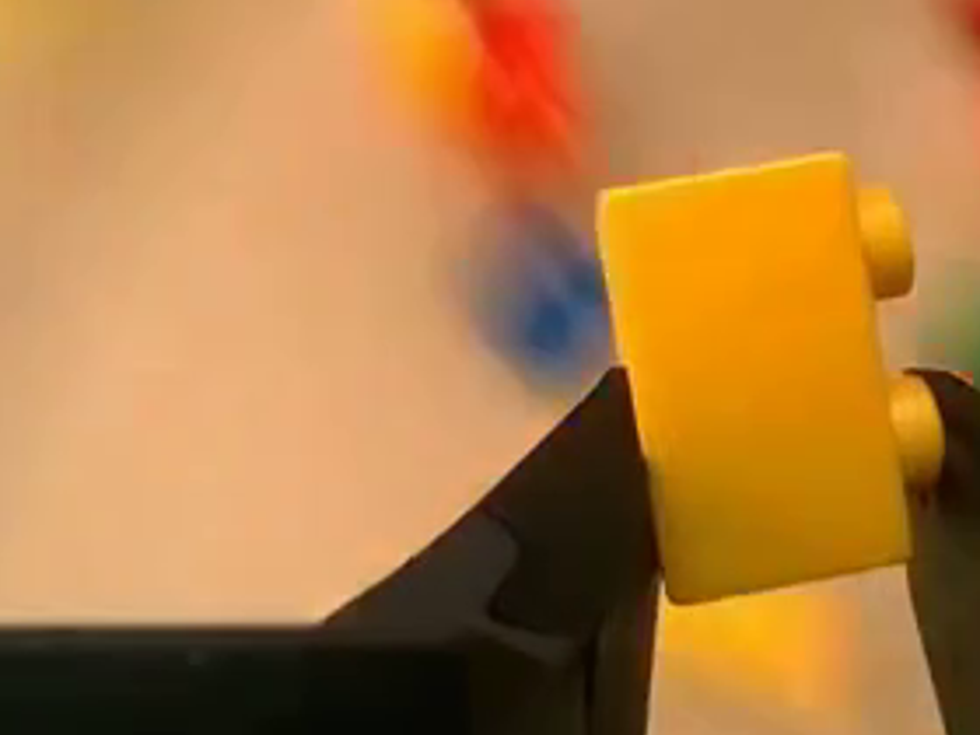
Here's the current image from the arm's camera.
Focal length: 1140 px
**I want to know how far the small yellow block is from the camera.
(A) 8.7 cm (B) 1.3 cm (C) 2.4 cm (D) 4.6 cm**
(A) 8.7 cm

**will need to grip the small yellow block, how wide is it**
2.0 cm

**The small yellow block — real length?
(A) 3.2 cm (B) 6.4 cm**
(A) 3.2 cm

